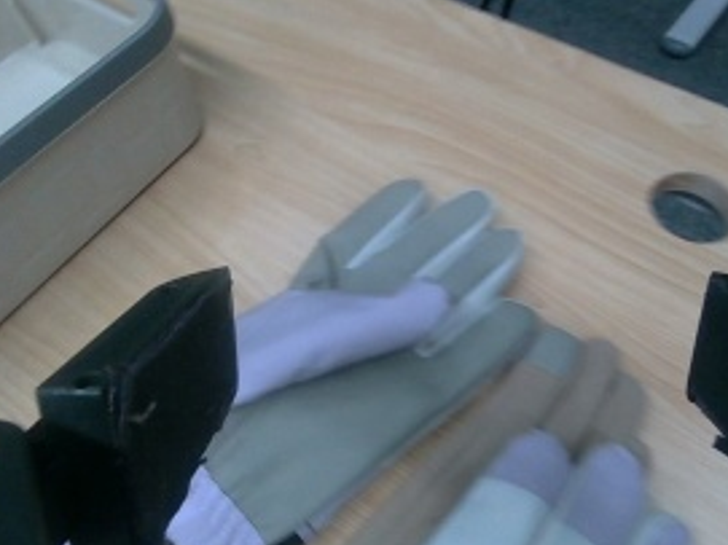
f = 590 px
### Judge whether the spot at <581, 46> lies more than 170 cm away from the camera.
no

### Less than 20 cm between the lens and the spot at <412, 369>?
no

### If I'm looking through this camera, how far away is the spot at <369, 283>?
28.6 cm

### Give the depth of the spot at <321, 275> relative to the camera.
29.3 cm

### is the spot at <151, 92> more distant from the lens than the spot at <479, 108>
no

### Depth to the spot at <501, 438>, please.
25.7 cm

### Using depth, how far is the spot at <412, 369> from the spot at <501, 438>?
5.1 cm

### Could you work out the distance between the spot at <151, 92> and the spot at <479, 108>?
19.4 cm

